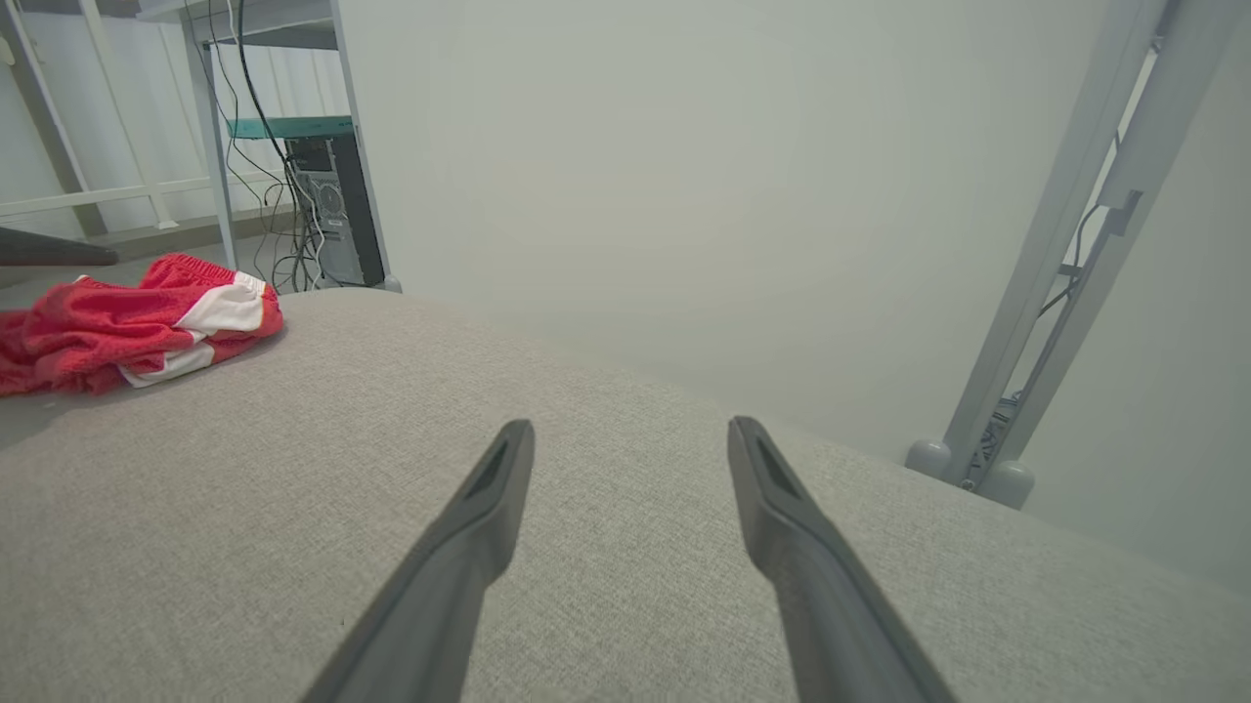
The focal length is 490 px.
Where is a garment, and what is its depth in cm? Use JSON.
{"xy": [128, 322], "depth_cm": 28.6}
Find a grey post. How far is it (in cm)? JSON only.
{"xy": [1056, 253], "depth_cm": 39.9}
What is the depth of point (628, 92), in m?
0.56
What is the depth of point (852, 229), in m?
0.48
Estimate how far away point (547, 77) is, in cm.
60.5
